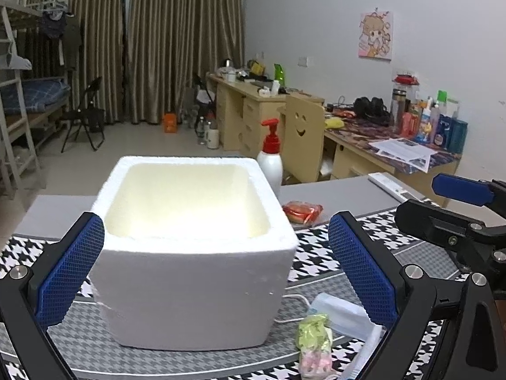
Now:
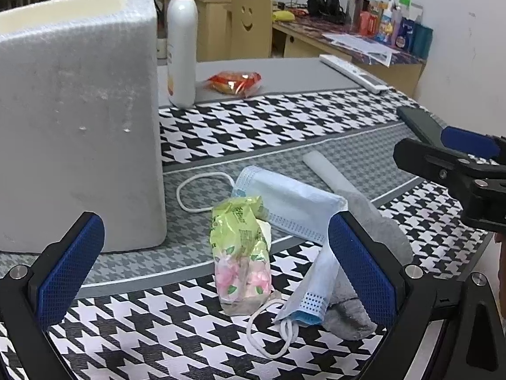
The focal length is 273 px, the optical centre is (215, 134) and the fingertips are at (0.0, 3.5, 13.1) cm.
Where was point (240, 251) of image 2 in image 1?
[316, 348]
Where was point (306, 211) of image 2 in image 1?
[356, 321]
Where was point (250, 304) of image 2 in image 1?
[319, 377]
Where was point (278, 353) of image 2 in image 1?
out of view
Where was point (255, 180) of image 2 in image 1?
[325, 303]
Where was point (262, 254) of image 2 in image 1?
[327, 348]
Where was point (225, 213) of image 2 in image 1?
[309, 326]
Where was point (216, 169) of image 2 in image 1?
[294, 291]
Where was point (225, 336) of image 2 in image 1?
out of view
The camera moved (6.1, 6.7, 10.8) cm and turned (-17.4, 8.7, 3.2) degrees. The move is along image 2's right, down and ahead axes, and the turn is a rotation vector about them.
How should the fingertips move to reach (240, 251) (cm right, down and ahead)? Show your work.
Match in image 1: (316, 348)
Lens distortion: too large to triangulate
Depth ≈ 15.5 cm
Right of the camera ≈ 1.5 cm
Down from the camera ≈ 7.2 cm
From the fingertips = (right, down, depth) - fingertips = (1.5, 7.2, 15.5) - (0.0, 3.5, 13.1) = (1.5, 3.7, 2.4) cm
Would the fingertips close on that exact spot? no
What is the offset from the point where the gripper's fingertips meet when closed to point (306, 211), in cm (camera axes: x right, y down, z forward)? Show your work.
Match in image 1: (356, 321)
Lens distortion: too large to triangulate
Depth ≈ 19.1 cm
Right of the camera ≈ 6.8 cm
Down from the camera ≈ 5.8 cm
From the fingertips = (right, down, depth) - fingertips = (6.8, 5.8, 19.1) - (0.0, 3.5, 13.1) = (6.8, 2.3, 6.0) cm
Would the fingertips close on that exact spot? no
